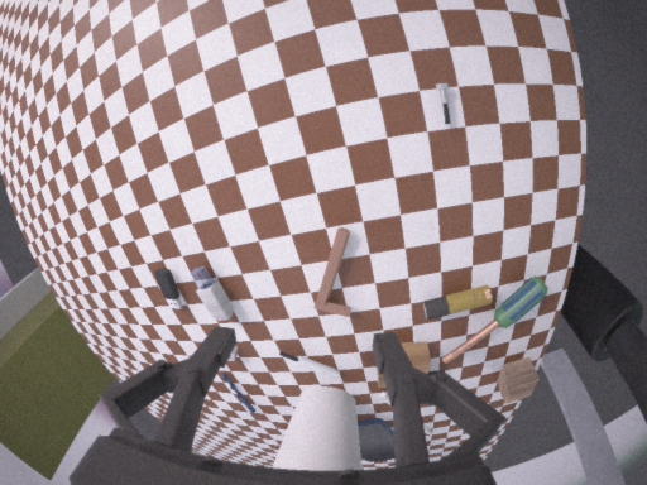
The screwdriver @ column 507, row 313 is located 15 centimeters from the end effector's fingertips.
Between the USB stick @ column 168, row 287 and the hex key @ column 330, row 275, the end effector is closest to the hex key.
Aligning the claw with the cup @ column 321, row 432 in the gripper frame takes 1 centimeter right and 13 centimeters down.
